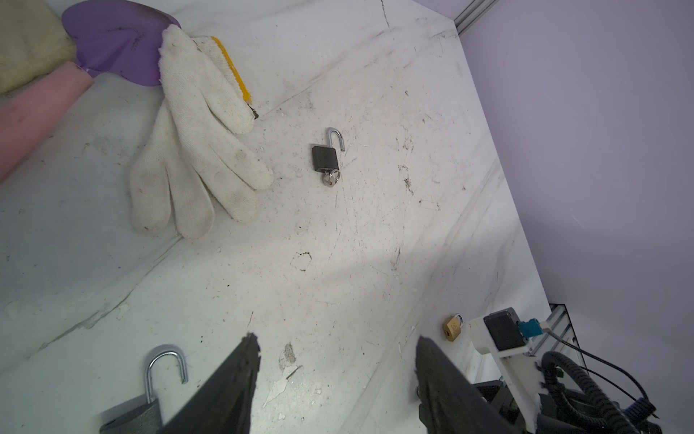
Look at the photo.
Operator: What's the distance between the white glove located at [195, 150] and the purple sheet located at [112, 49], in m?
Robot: 0.092 m.
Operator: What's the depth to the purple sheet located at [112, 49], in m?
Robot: 0.196 m.
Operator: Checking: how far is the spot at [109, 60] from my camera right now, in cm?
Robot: 19.4 cm.
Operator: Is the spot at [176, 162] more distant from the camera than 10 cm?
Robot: Yes.
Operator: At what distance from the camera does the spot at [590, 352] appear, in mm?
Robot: 560 mm.
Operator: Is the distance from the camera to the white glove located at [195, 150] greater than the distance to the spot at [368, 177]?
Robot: No.
